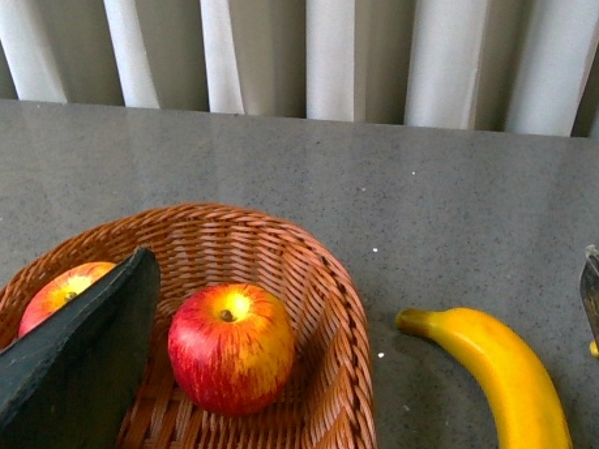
1. If the apple at (230, 333) were pulled directly toward the banana at (508, 371), would it move to the left or right in the image?
Right.
2. Which is horizontally closer to the right edge of the image, the apple at (230, 333) or the banana at (508, 371)?
The banana.
3. Is the strip of image to the left of the wicker basket at (206, 244) narrower than the strip to its right?
Yes.
